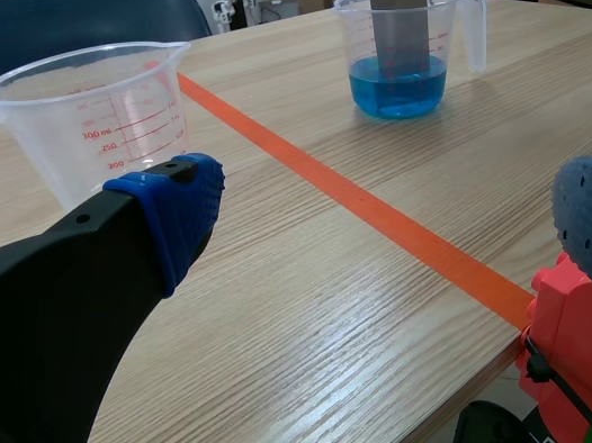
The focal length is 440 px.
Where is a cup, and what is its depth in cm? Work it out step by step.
Position in the image: (100, 111)
Opposite edges: (23, 149), (178, 70)
Span in pixels = √((178 − 23)² + (149 − 70)²) = 174 px
Physical span ≈ 8.4 cm
Depth = focal length × physical span ÷ span in pixels = 440 × 8.4 ÷ 174 = 21.2 cm
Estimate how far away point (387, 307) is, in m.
0.190
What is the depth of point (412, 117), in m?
0.350
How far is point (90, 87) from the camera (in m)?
0.264
